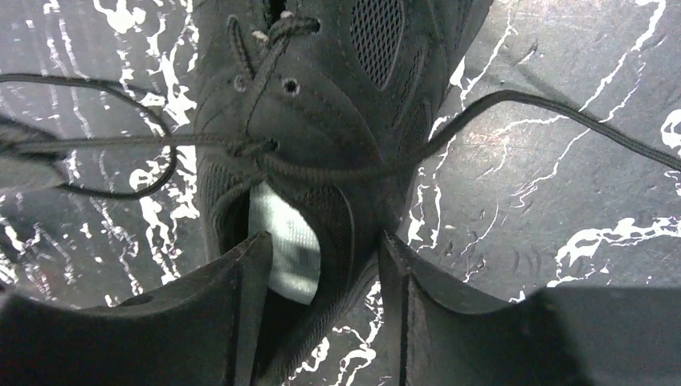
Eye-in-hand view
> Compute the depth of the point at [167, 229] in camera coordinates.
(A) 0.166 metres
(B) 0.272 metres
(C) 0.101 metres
B
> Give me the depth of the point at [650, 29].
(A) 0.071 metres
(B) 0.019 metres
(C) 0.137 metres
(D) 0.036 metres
C
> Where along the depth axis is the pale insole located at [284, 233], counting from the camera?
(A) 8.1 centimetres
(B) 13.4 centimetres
B
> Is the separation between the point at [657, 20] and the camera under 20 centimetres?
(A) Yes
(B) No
A
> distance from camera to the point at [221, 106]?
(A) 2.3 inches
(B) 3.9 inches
B
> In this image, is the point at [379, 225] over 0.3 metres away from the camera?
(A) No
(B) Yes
A
